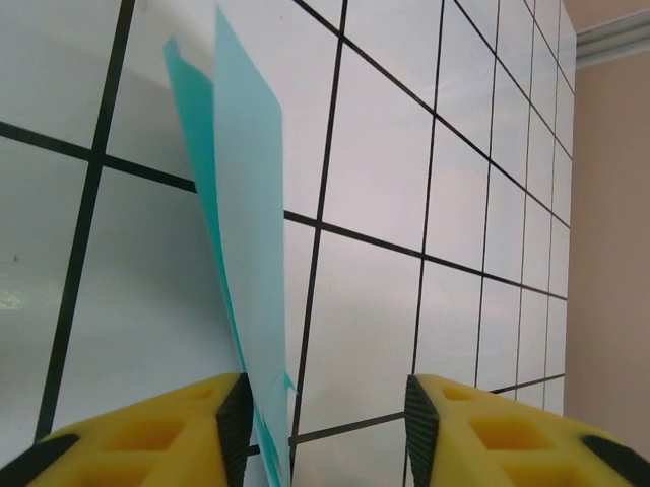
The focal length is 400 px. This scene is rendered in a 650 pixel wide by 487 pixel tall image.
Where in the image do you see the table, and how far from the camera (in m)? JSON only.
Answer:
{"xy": [376, 183], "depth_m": 0.229}

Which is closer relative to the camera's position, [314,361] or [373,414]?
[314,361]

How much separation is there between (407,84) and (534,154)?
26.3 centimetres

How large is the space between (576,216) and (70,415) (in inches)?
25.69

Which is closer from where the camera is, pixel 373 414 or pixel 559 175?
pixel 373 414

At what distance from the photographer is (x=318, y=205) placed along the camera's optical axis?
194 mm

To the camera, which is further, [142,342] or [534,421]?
[142,342]

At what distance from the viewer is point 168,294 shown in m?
0.140

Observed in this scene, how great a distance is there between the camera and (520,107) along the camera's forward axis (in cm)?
41.1

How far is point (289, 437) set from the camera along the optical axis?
0.180m

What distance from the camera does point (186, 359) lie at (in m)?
0.145

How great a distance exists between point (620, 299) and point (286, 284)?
57.2 centimetres

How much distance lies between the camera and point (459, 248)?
30.5 centimetres

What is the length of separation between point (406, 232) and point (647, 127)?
0.542 m

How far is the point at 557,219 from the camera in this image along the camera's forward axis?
1.683 feet

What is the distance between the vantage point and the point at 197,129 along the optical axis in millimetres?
148

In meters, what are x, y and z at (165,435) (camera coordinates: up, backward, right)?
(-0.034, -0.071, -0.028)

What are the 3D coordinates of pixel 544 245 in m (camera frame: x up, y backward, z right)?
(0.001, -0.471, 0.261)
